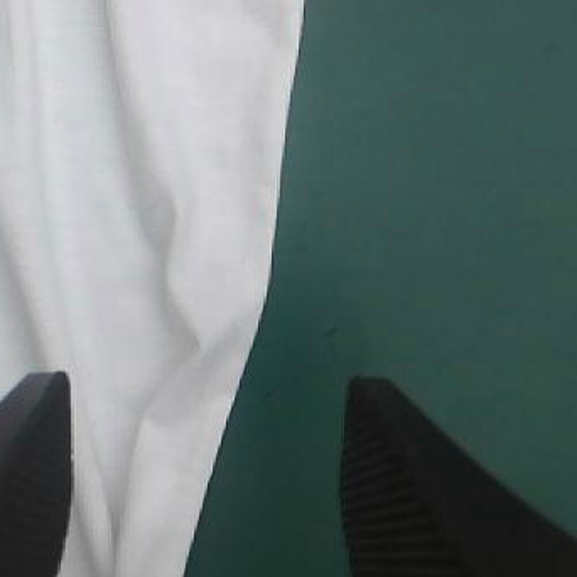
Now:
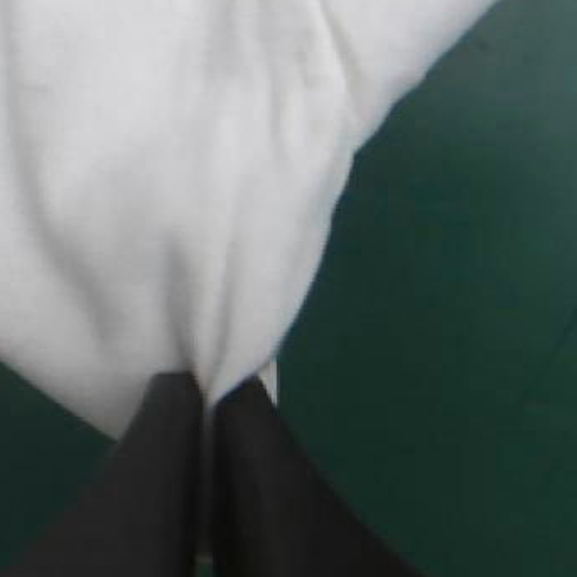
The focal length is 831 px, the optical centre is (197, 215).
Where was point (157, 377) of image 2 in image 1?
on the gripper
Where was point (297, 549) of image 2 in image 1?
on the gripper
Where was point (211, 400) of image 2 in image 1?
on the gripper
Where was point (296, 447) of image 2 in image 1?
on the gripper
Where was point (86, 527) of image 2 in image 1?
on the gripper
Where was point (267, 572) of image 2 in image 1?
on the gripper
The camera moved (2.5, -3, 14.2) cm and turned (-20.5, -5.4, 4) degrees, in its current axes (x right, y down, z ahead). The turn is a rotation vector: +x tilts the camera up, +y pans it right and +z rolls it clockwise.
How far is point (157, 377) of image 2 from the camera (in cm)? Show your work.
Same point in image 1: it moves with the camera, so can't triangulate
Estimated depth ≈ 11.6 cm
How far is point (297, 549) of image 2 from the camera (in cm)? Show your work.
Same point in image 1: it moves with the camera, so can't triangulate
Estimated depth ≈ 7.6 cm
